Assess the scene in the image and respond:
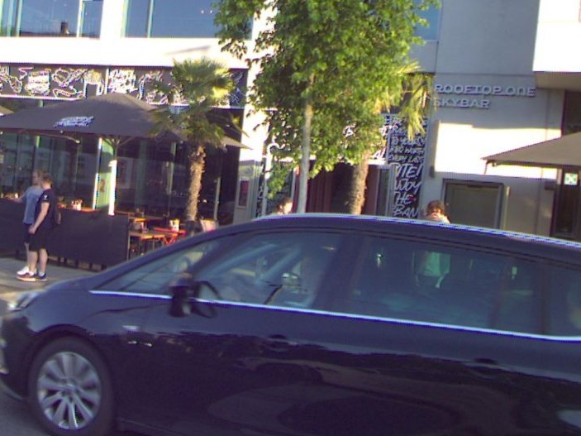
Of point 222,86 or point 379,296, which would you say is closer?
point 379,296

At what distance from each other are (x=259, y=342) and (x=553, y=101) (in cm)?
1466

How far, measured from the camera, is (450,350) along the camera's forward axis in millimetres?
4395

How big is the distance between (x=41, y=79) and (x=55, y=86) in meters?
0.54

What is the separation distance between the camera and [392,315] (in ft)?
15.0

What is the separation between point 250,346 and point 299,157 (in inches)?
269

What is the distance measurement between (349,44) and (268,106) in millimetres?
1452

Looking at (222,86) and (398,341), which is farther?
(222,86)

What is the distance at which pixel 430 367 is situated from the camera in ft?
14.4

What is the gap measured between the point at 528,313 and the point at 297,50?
7.56 meters

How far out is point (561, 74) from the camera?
52.8 ft

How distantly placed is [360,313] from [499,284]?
806 mm

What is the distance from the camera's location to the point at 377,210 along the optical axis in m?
19.0

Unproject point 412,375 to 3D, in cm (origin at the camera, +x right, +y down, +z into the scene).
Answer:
(58, 76, 440)

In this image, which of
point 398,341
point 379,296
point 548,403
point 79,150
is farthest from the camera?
point 79,150

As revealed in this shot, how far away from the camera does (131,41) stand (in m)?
20.9

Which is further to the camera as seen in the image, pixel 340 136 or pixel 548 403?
pixel 340 136

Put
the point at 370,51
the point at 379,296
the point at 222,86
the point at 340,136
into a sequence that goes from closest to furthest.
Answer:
1. the point at 379,296
2. the point at 370,51
3. the point at 340,136
4. the point at 222,86

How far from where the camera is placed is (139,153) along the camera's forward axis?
78.2 ft

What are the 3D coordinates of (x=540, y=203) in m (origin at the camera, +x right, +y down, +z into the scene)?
(4.84, -0.29, 18.03)

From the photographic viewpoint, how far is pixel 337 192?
25.2 m

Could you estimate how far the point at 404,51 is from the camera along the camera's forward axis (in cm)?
1031

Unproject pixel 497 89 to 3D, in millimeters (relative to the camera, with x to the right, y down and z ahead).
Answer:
(4134, -2563, 18264)
